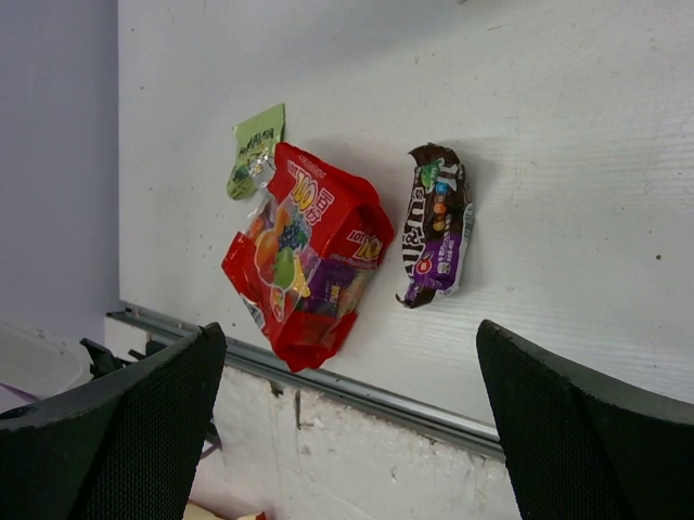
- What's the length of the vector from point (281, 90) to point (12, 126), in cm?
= 53.7
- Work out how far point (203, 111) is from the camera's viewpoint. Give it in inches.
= 21.7
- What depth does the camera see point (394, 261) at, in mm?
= 350
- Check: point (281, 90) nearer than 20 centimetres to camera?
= No.
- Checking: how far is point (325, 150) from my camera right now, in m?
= 0.400
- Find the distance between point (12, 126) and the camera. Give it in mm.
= 682
